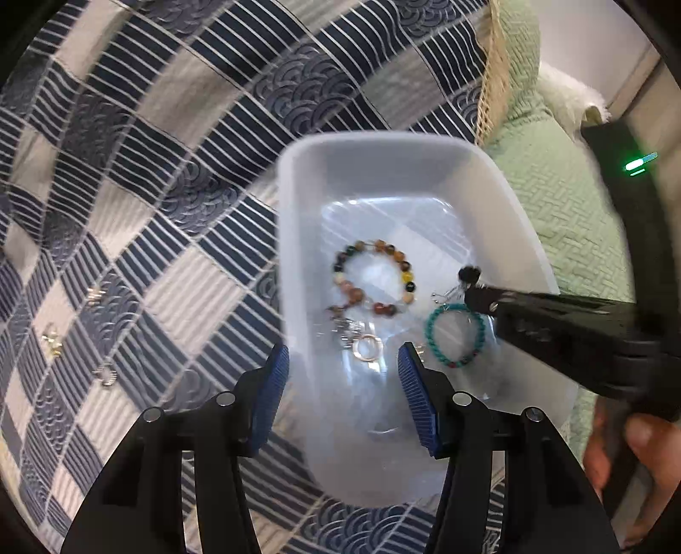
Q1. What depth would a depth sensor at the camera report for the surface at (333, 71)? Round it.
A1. 0.17 meters

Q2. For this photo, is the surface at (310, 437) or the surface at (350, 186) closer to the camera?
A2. The surface at (310, 437)

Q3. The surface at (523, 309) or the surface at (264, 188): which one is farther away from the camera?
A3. The surface at (264, 188)

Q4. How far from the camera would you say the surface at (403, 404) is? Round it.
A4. 0.19 meters

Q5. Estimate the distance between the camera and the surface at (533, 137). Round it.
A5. 0.23 meters

